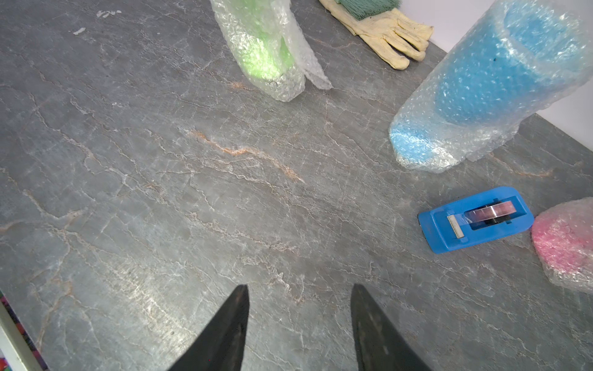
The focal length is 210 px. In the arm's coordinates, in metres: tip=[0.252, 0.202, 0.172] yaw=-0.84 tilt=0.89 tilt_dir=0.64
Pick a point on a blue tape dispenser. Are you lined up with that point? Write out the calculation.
Blue tape dispenser: pixel (486, 217)
Where the gripper would land, going straight down: (283, 288)
Offset right in the image: about 0.237 m
Offset up in the image: about 0.075 m
Image right, in the arm's axes = (cos(yaw), sin(yaw)) = (cos(-0.84), sin(-0.84)) = (0.667, -0.745)
Image up, in the arm's axes = (-sin(yaw), cos(yaw)) = (0.745, 0.667)
Move = offset right * image right + offset up * image up = 0.237 * (0.667, -0.745) + 0.075 * (0.745, 0.667) = (0.214, -0.127) m
Target = tip + move = (0.252, 0.202) + (0.214, -0.127) = (0.466, 0.075) m
Length of the move = sqrt(0.214^2 + (-0.127)^2) = 0.249 m
Lined up (within 0.02 m)? 0.249 >= 0.02, so no
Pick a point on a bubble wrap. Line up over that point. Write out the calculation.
Bubble wrap: pixel (519, 61)
Where the gripper would land, going straight down: (283, 288)
Offset right in the image: about 0.171 m
Offset up in the image: about 0.155 m
Image right, in the arm's axes = (cos(yaw), sin(yaw)) = (cos(-0.84), sin(-0.84)) = (0.667, -0.745)
Image up, in the arm's axes = (-sin(yaw), cos(yaw)) = (0.745, 0.667)
Move = offset right * image right + offset up * image up = 0.171 * (0.667, -0.745) + 0.155 * (0.745, 0.667) = (0.230, -0.024) m
Target = tip + move = (0.252, 0.202) + (0.230, -0.024) = (0.482, 0.178) m
Length of the move = sqrt(0.230^2 + (-0.024)^2) = 0.231 m
Lined up already (within 0.02 m)? 0.231 >= 0.02, so no
